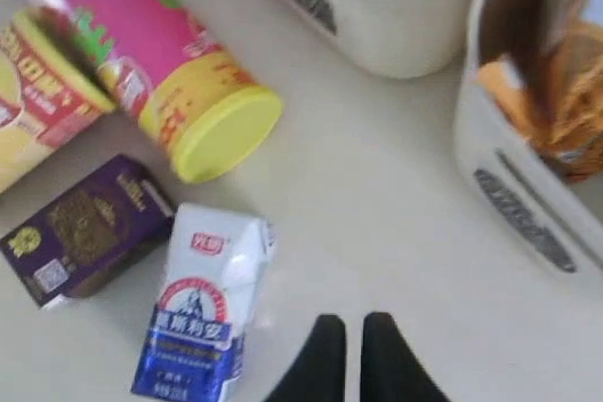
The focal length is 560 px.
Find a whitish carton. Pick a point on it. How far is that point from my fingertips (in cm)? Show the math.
Where the fingertips would meet: at (355, 352), depth ≈ 12.0 cm
Whitish carton: at (202, 302), depth ≈ 28.2 cm
Ahead = object depth - fingertip depth = 28.2 - 12.0 = 16.2 cm
Right of the fingertips ≈ -7.7 cm
Down from the fingertips ≈ 1.8 cm
Total distance = sqrt(ahead^2 + right^2 + down^2) = sqrt(16.2^2 + (-7.7)^2 + 1.8^2) = 18.0 cm
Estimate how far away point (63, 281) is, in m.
0.304
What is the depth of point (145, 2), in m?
0.302
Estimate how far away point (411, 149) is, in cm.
34.3
